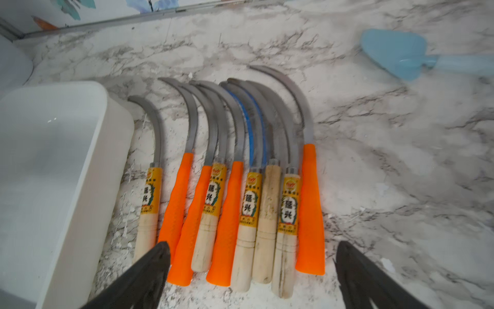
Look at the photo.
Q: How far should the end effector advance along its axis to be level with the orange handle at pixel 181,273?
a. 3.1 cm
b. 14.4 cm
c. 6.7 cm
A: c
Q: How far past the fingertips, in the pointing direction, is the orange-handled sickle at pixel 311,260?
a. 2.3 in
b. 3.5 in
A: a
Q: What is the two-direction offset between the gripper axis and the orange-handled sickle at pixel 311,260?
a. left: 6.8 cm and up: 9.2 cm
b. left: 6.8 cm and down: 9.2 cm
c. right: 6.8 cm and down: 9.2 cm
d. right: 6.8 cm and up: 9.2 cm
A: c
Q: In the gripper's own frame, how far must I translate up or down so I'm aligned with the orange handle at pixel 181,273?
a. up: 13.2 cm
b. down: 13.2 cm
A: b
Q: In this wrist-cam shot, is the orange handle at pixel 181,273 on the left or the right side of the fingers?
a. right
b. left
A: b
